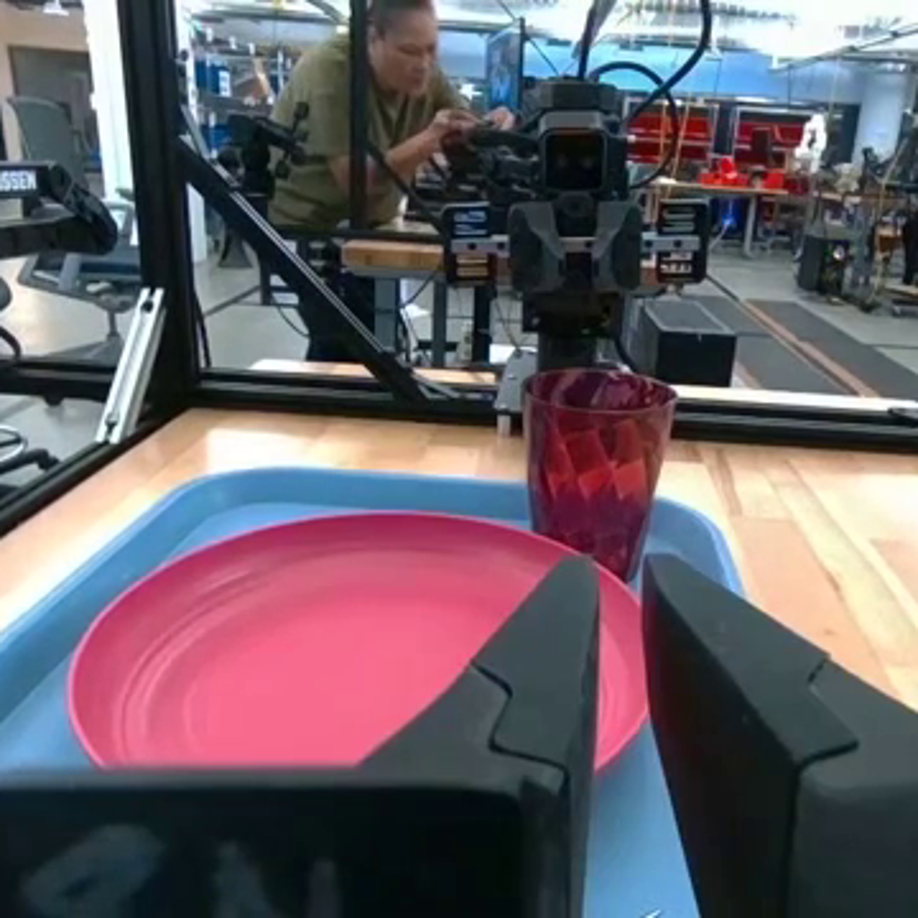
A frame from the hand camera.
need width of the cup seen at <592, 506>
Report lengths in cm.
I'd estimate 7.2 cm.
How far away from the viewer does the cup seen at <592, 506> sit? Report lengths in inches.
It's 17.8 in away.
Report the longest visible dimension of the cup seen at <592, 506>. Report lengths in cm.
Around 10.8 cm long.
